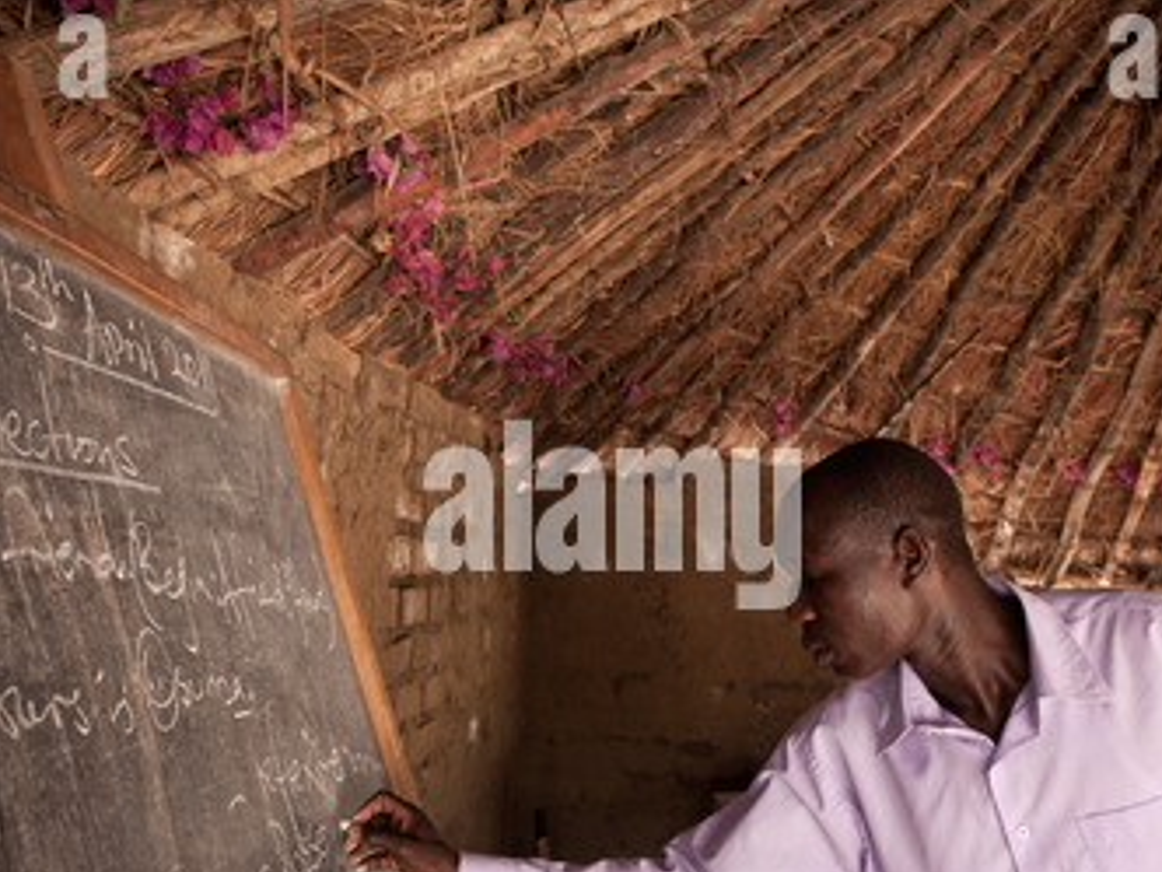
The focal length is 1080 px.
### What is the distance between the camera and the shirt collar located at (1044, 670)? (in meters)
Approx. 1.137 m.

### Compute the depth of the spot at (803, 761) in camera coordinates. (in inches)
Approx. 49.0 in.

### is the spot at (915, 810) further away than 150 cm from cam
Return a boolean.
False

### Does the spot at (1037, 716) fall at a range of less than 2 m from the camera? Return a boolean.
True

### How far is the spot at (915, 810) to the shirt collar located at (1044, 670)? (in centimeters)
Approx. 20.3 cm.

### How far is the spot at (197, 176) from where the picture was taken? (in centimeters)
Approx. 128.3 cm.

